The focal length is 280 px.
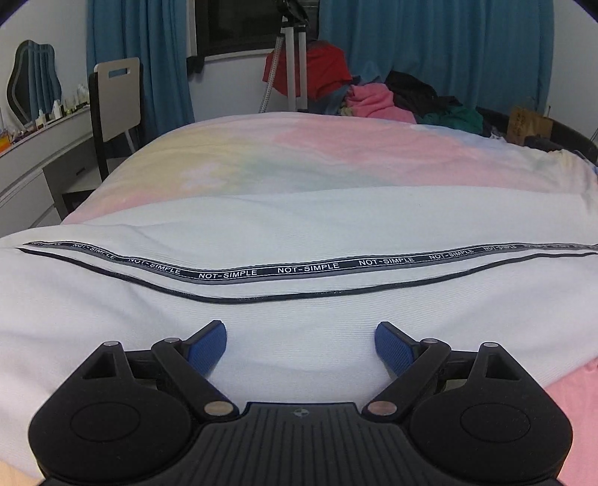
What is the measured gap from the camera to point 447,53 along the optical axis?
1224mm

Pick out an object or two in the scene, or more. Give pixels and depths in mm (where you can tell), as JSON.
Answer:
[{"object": "white garment", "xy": [299, 310]}, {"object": "tripod", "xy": [292, 56], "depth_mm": 950}, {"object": "chair", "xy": [116, 101], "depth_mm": 933}, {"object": "cardboard box", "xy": [531, 123]}, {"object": "white dresser", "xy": [34, 157]}, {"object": "blue curtains", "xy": [430, 41], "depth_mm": 1184}]

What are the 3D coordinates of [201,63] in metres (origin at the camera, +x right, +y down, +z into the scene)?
(-0.635, -1.235, 1.385)

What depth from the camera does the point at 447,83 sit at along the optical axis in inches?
52.77

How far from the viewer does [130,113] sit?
42.21 inches

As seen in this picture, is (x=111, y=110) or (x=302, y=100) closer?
(x=111, y=110)

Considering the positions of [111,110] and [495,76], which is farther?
[495,76]

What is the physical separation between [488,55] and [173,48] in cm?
201.7

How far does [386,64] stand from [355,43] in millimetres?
228

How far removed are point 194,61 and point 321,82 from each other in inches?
34.77

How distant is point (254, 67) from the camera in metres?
1.439

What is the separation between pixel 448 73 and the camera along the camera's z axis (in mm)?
1298

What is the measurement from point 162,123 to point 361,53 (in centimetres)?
134.2

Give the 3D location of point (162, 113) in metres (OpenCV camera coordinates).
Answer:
(-0.916, -0.942, 1.496)

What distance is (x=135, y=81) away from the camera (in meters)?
1.013

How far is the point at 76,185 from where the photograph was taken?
1112 millimetres

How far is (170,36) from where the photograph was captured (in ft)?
3.803

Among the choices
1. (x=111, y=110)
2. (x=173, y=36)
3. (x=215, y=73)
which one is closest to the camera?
(x=111, y=110)
